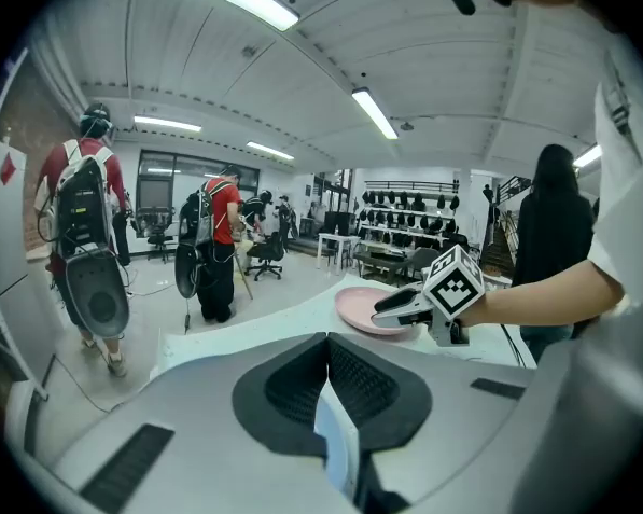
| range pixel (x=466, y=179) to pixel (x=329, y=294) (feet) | 13.1 |
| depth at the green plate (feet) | Green plate not visible |
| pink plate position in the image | (x=354, y=309) |
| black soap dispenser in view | No |
